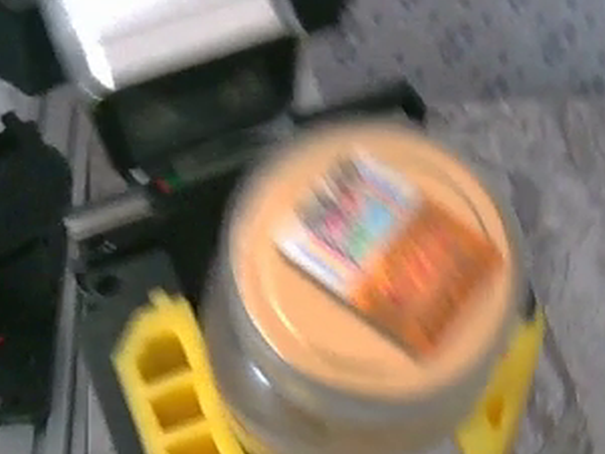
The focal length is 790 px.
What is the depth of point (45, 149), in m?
0.468
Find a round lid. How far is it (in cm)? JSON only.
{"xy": [346, 201], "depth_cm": 10.4}
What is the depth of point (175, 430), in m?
0.165
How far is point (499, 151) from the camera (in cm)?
73.7
